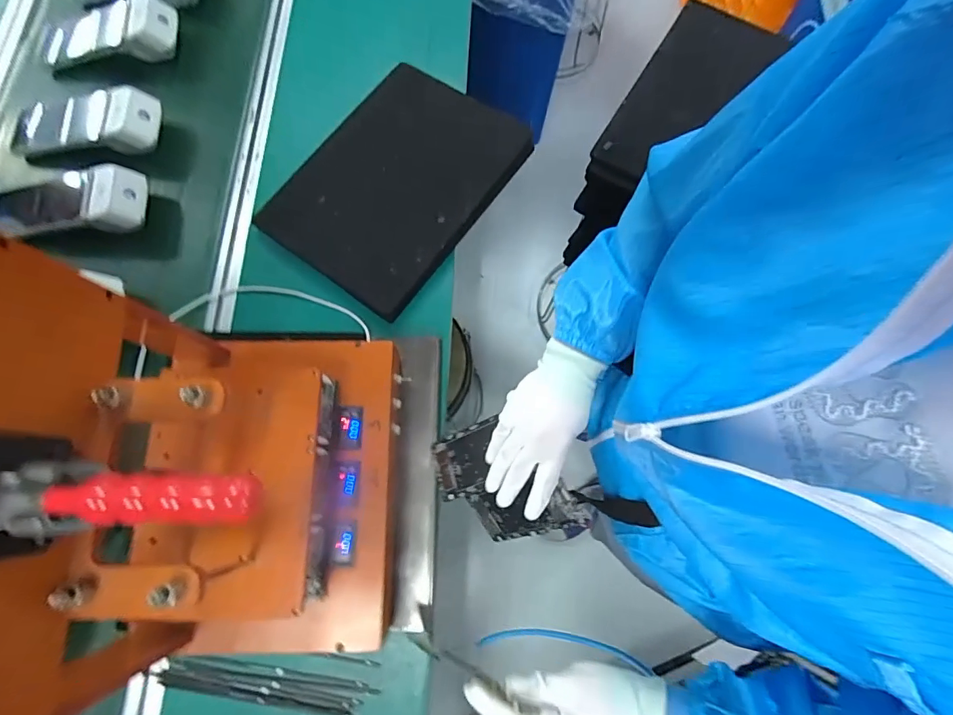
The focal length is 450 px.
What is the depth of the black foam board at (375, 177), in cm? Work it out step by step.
Edges: (467, 95), (322, 275)
True span ≈ 32.9 cm
Span in the image = sqrt((467 - 322)^2 + (275 - 95)^2) = 231 px
Distance from the camera = focal length * true span / span in the image = 450 * 32.9 / 231 = 64.1 cm
